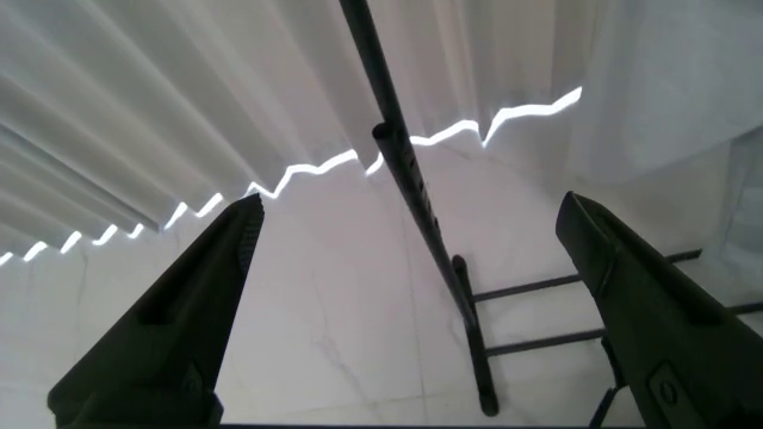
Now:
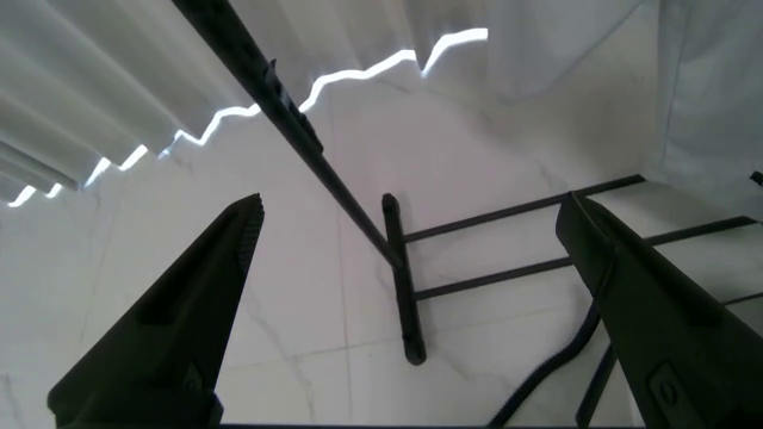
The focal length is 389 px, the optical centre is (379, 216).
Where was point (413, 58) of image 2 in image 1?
[474, 129]
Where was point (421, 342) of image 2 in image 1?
[494, 396]
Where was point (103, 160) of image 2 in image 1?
[181, 205]
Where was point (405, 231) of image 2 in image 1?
[474, 292]
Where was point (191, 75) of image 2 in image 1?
[274, 137]
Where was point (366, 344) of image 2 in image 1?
[442, 395]
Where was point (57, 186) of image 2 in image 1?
[140, 227]
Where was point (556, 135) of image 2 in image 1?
[610, 208]
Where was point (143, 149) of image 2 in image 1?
[219, 198]
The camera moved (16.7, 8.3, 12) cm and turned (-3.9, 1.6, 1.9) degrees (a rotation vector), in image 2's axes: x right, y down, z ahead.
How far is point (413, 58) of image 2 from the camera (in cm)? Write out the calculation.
Match in image 1: (474, 129)
Lens distortion: small
Corrected for the turn = (474, 129) rotated by (3.9, -1.6, -1.9) degrees = (461, 98)
Shift in x = 461 - 413 = 48 px
Pixels from centre = 461 - 379 = 82 px
Depth = (focal length · move right - pixels from centre · move ahead) / shift = (389 · 16.7 - 82 · 12) / 48 = (6496.3 - 984) / 48 = 5512.3 / 48 = 114.8 cm
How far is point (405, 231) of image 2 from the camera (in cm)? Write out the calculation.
Match in image 1: (474, 292)
Lens distortion: small
Corrected for the turn = (474, 292) rotated by (3.9, -1.6, -1.9) degrees = (464, 261)
Shift in x = 464 - 405 = 59 px
Pixels from centre = 464 - 379 = 85 px
Depth = (focal length · move right - pixels from centre · move ahead) / shift = (389 · 16.7 - 85 · 12) / 59 = (6496.3 - 1020) / 59 = 5476.3 / 59 = 92.8 cm
